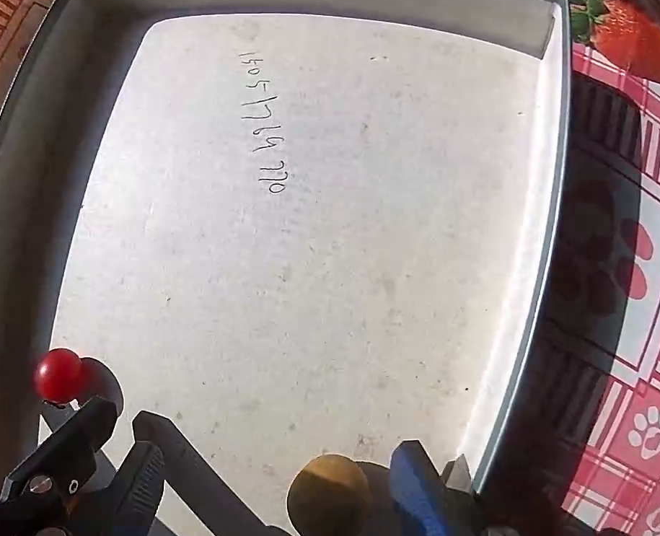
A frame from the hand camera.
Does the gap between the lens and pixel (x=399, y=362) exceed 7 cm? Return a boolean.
True
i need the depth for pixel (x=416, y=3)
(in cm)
About 14.0 cm.
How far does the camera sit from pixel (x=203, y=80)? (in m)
About 0.164 m.
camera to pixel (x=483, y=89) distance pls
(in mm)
About 143 mm.
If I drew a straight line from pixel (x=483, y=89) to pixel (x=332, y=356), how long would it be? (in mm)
About 108 mm.
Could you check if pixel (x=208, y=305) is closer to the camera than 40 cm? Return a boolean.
True
